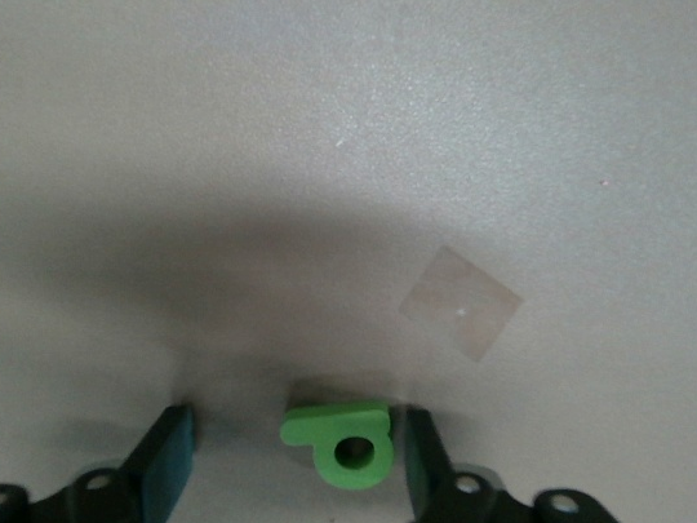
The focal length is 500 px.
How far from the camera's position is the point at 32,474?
0.509 feet

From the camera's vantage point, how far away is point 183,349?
151 mm

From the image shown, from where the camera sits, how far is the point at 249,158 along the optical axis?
14.3 centimetres

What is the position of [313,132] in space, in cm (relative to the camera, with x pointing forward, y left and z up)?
(14.2, 1.0, 3.7)

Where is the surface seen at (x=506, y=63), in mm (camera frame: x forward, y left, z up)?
(141, -45, 56)

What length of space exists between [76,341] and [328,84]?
0.352 ft

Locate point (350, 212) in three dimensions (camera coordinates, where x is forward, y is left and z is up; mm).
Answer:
(146, 0, 14)

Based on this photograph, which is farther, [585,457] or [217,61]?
[585,457]

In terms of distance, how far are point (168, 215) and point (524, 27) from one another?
0.115 meters

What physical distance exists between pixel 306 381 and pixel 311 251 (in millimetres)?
40

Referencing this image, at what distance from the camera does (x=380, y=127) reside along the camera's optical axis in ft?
0.467

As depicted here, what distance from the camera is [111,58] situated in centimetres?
13.7

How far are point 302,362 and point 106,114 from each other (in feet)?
0.303

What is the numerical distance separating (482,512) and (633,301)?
8.6cm

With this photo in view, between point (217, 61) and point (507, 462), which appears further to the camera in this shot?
point (507, 462)

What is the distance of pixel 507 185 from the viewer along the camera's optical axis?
0.146 meters

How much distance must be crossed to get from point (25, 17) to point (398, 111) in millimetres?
108

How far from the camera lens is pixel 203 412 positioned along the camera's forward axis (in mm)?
154

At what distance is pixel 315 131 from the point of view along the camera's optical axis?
0.466 feet

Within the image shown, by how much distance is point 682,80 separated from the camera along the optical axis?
0.470ft
